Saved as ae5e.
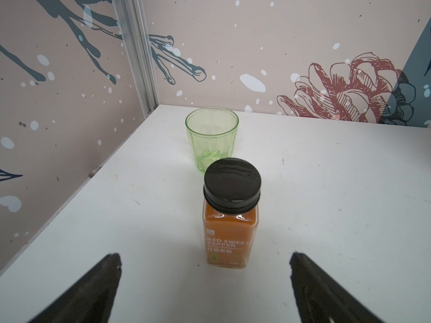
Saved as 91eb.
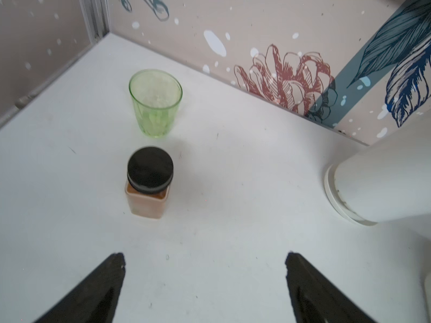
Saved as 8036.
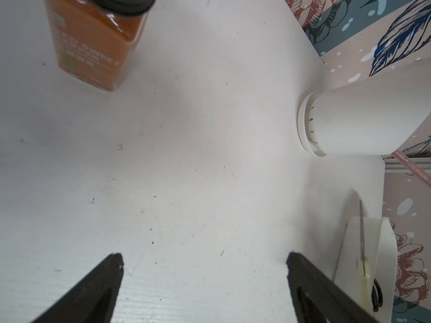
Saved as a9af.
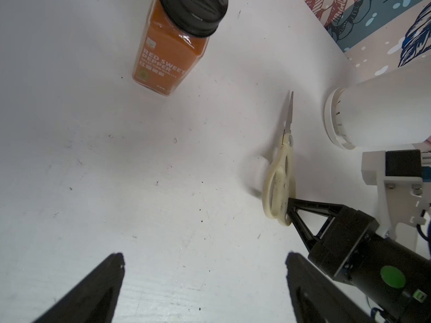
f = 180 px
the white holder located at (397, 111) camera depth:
28.2 centimetres.
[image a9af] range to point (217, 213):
22.2 centimetres.
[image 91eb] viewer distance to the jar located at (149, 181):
16.1 centimetres.
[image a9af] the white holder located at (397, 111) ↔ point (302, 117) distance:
12.6 centimetres.
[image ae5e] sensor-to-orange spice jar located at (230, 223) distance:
13.4 centimetres.
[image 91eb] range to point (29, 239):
19.4 centimetres.
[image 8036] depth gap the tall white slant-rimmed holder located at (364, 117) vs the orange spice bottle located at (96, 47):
17.3 centimetres.
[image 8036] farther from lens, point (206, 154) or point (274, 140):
Point (274, 140).
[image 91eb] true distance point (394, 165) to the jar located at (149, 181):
32.5 centimetres.
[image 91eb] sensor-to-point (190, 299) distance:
21.8 centimetres.
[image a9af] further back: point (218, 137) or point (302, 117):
Point (302, 117).
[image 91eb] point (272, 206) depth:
31.2 centimetres.
